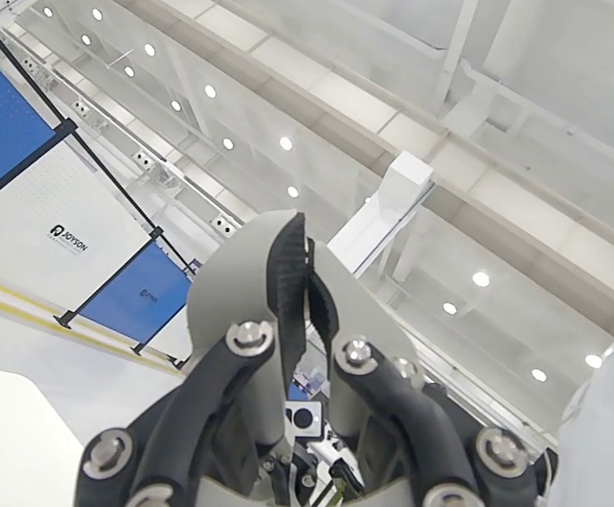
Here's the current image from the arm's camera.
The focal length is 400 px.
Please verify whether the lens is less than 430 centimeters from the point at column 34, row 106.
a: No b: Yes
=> b: Yes
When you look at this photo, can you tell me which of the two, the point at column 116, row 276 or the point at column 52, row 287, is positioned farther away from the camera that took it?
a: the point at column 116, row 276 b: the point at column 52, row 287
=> a: the point at column 116, row 276
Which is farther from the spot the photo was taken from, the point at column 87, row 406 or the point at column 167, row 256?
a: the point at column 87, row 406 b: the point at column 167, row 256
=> b: the point at column 167, row 256
